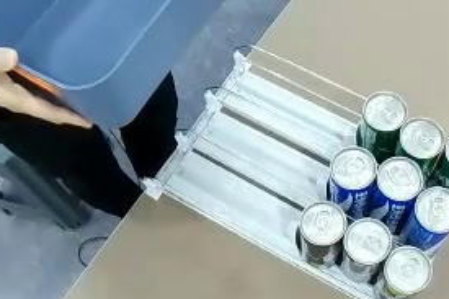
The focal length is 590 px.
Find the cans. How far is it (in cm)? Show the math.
Position in the image: (394, 201)
Endpoints: (376, 184), (414, 202)
Size in the image = √((414 - 376)² + (202 - 184)²) = 42 px
Real size ≈ 4.7 cm
Distance = focal length · real size / size in the image = 590 · 4.7 / 42 = 66.0 cm
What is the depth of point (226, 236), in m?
0.768
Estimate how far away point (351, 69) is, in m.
0.848
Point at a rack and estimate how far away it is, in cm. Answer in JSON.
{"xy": [247, 133], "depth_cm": 82.0}
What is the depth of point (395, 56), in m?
0.850
